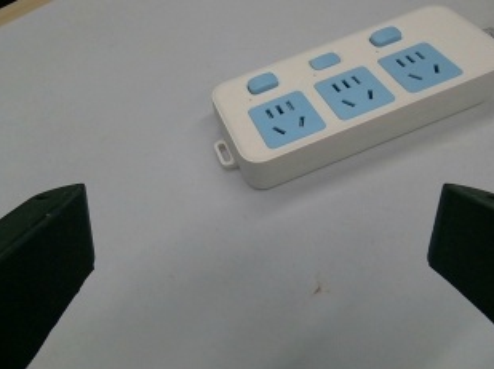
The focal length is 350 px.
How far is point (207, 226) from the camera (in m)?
0.202
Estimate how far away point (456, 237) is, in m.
0.086
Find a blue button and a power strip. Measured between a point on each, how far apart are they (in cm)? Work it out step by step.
Blue button: at (386, 35), depth ≈ 21.6 cm
Power strip: at (314, 107), depth ≈ 19.6 cm
Difference in the image plane ≈ 7.1 cm
Depth difference = 21.6 - 19.6 = 2.0 cm
Total distance = sqrt(difference in the image plane^2 + depth difference^2) = sqrt(7.1^2 + 2.0^2) = 7.4 cm
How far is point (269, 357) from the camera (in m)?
0.160
